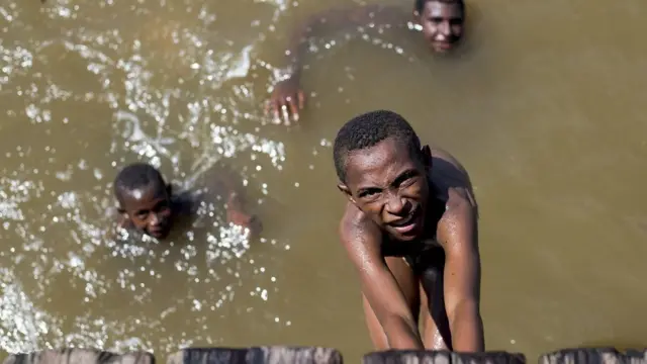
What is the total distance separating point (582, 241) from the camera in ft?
14.3

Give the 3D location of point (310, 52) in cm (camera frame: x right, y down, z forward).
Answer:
(-8, -84, 488)

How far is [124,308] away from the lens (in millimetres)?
4406

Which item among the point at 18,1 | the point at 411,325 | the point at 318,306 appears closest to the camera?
the point at 411,325

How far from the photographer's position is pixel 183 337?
432 cm

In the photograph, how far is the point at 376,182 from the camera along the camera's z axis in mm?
2234

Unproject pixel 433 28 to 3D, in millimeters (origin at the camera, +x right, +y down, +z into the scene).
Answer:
(674, -942, 4633)

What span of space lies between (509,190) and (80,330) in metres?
2.64

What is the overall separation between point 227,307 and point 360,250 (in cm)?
193

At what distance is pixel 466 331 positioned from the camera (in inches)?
93.4

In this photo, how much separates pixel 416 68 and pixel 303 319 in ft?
5.69

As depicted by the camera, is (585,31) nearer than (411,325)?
No

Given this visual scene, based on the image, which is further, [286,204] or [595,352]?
[286,204]

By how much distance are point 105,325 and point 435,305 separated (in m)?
2.23

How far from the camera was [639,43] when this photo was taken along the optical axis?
15.6ft

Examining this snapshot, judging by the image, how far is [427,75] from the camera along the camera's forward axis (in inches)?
188

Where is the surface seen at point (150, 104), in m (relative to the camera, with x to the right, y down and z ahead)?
(-1.11, -0.49, 4.81)

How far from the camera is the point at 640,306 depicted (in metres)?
4.18

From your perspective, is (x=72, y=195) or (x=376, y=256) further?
(x=72, y=195)

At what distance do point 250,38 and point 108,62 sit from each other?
0.94 meters

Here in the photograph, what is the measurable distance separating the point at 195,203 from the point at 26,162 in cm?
113

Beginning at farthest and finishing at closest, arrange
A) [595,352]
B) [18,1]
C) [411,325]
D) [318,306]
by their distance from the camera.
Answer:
[18,1]
[318,306]
[411,325]
[595,352]

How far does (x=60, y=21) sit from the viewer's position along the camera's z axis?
16.6 ft
